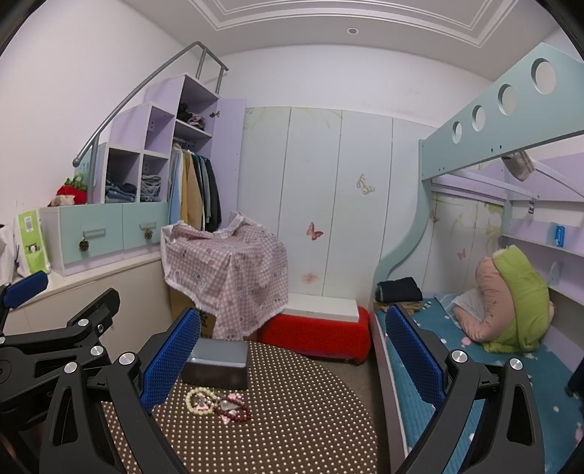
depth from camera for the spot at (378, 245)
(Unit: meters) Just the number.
1.669
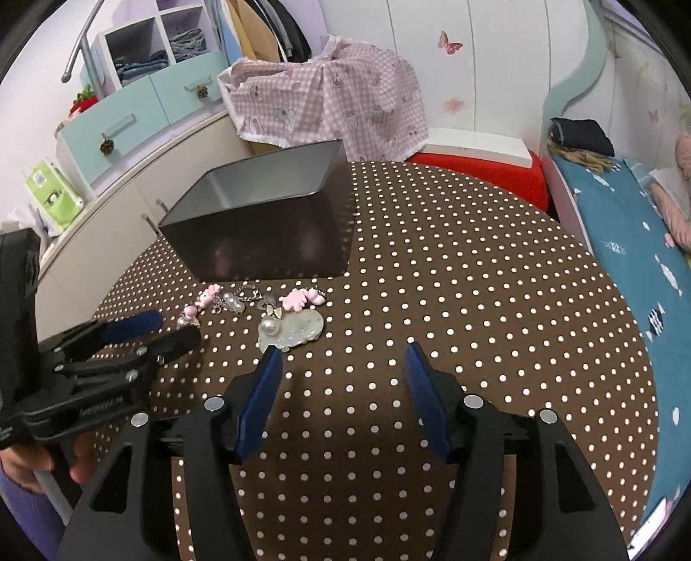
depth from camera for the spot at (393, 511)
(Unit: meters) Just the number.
0.089
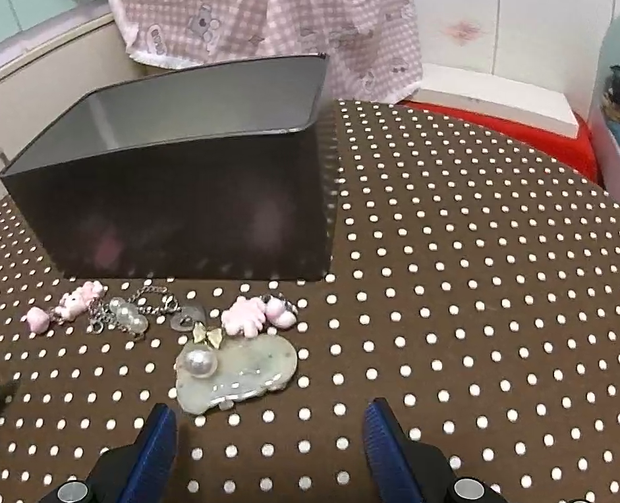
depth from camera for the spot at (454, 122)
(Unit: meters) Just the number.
0.272
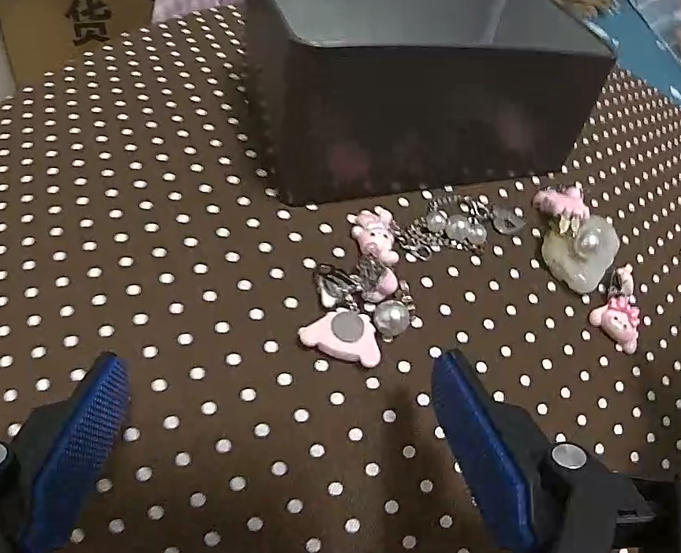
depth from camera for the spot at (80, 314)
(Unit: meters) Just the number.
0.141
